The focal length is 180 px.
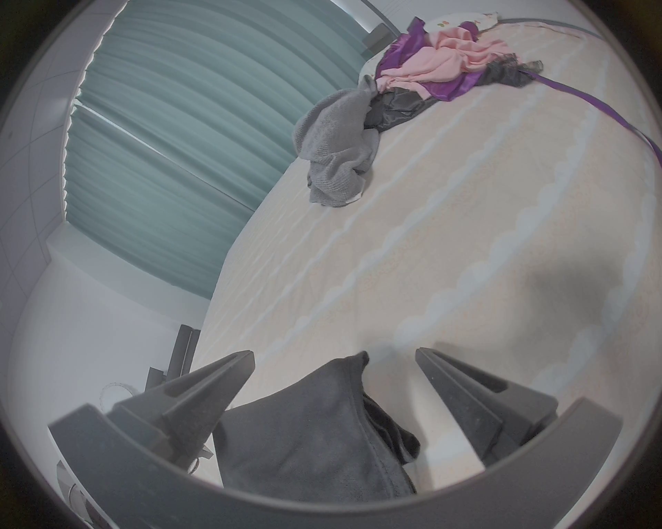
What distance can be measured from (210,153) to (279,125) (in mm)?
594

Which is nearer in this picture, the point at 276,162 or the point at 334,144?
the point at 334,144

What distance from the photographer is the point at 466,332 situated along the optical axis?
0.282ft

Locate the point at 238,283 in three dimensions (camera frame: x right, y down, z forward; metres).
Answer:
(-0.299, 0.060, 0.540)

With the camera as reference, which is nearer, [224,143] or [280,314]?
[280,314]

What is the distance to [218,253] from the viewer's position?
1.805 meters

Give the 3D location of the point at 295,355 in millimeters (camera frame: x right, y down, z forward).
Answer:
(-39, 101, 187)

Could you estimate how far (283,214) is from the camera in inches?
20.04

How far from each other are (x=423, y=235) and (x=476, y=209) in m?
0.047

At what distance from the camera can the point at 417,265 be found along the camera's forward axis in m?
0.130

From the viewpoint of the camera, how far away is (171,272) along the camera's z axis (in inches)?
71.86

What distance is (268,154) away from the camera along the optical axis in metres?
1.232

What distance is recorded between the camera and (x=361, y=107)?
0.244 meters

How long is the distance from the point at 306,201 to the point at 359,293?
11.80 inches

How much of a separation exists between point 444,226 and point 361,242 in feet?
0.283

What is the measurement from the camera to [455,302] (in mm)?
99

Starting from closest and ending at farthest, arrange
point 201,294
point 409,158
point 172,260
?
1. point 409,158
2. point 172,260
3. point 201,294

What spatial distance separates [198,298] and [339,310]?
108.89 inches

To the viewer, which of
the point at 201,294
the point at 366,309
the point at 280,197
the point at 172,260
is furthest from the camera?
the point at 201,294

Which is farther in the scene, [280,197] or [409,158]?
[280,197]

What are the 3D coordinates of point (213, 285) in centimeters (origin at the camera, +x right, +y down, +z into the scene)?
(-156.8, 27.1, 212.4)

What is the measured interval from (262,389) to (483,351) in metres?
0.247

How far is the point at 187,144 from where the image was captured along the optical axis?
3.255ft
